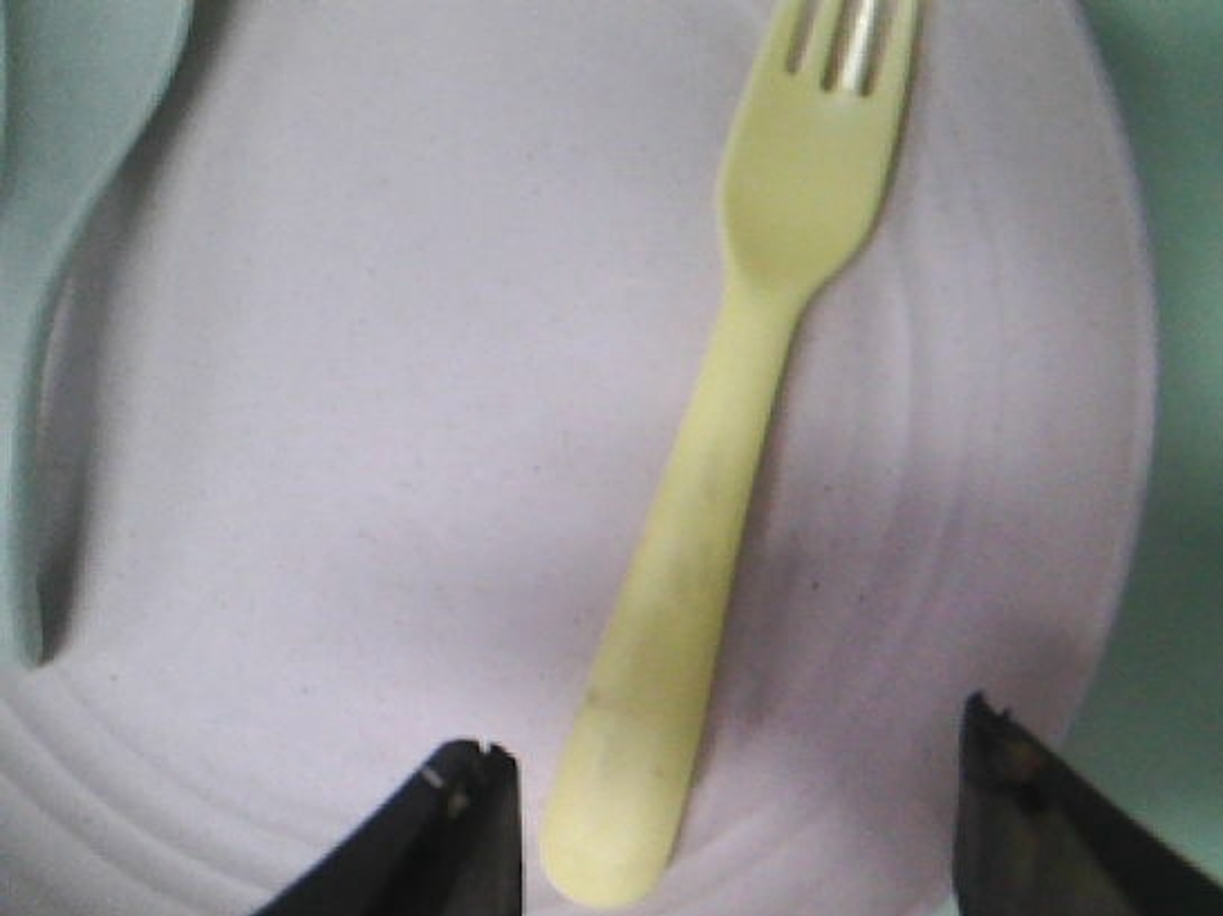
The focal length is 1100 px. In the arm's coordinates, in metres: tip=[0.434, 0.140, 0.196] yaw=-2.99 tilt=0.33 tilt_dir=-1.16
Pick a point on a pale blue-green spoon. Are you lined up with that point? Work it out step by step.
Pale blue-green spoon: at (92, 61)
Spot straight below the gripper: (772, 682)
Error right in the image ≈ -0.108 m
Error up in the image ≈ 0.106 m
Image right, in the arm's axes = (cos(yaw), sin(yaw)) = (cos(-2.99), sin(-2.99)) = (-0.989, -0.151)
Image up, in the arm's axes = (-sin(yaw), cos(yaw)) = (0.151, -0.989)
Move = error right · image right + error up · image up = -0.108 · (-0.989, -0.151) + 0.106 · (0.151, -0.989) = (0.123, -0.089) m
New position = tip + move = (0.434, 0.140) + (0.123, -0.089) = (0.557, 0.051) m
Length of the move = √(0.123² + (-0.089)²) = 0.152 m
Lined up (within 0.02 m)? 0.152 ≥ 0.02, so no
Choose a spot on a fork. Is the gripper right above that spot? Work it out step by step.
Fork: at (814, 135)
Spot straight below the gripper: (772, 682)
Error right in the image ≈ 0.009 m
Error up in the image ≈ 0.088 m
Image right, in the arm's axes = (cos(yaw), sin(yaw)) = (cos(-2.99), sin(-2.99)) = (-0.989, -0.151)
Image up, in the arm's axes = (-sin(yaw), cos(yaw)) = (0.151, -0.989)
Move = error right · image right + error up · image up = 0.009 · (-0.989, -0.151) + 0.088 · (0.151, -0.989) = (0.004, -0.088) m
New position = tip + move = (0.434, 0.140) + (0.004, -0.088) = (0.438, 0.052) m
Length of the move = √(0.004² + (-0.088)²) = 0.088 m
Lined up (within 0.02 m)? 0.088 ≥ 0.02, so no
